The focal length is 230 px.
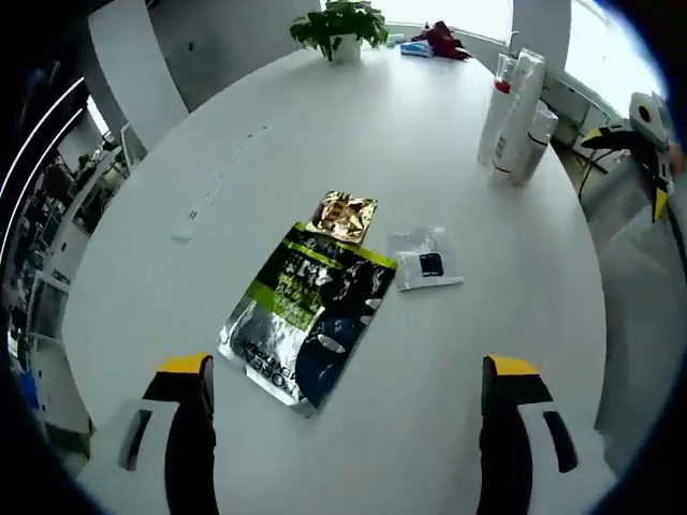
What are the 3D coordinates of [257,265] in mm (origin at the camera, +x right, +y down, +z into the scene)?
(-96, 9, 226)

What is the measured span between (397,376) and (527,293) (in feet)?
0.51

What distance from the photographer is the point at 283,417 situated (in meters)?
0.15

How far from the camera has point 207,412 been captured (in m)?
0.06

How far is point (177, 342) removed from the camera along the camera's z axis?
0.19 m

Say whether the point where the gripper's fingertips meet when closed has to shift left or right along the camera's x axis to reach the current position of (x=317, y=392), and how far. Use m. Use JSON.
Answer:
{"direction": "left", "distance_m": 0.022}

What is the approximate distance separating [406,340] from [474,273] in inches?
3.69

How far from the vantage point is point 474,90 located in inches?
16.93

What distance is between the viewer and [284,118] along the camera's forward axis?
392mm

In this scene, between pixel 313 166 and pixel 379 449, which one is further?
pixel 313 166

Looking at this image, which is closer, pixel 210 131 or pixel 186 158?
pixel 186 158

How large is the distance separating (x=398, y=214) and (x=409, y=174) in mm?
69

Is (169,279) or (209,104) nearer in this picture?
(169,279)

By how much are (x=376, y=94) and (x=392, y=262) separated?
42.0 centimetres

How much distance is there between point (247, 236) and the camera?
247 mm

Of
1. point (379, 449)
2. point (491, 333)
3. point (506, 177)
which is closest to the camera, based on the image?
point (379, 449)

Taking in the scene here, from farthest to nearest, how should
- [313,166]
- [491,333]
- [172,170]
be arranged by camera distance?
[172,170]
[313,166]
[491,333]

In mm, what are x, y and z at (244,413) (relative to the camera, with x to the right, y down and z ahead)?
(-94, 142, 154)

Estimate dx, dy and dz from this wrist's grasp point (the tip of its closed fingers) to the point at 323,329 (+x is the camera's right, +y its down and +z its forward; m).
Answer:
(-0.018, 0.011, 0.061)

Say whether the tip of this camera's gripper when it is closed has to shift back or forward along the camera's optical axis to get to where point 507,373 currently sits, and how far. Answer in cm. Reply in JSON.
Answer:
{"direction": "back", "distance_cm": 4.9}

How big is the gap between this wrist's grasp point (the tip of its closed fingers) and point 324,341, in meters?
0.06

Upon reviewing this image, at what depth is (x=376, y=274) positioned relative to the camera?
0.675 feet

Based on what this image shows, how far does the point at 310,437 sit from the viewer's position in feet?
0.47

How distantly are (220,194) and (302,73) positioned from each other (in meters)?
0.64

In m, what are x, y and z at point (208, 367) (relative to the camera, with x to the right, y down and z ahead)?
(-0.067, 0.053, 0.084)

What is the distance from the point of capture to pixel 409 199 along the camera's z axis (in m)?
0.25

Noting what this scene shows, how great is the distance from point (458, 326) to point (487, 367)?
0.09 metres
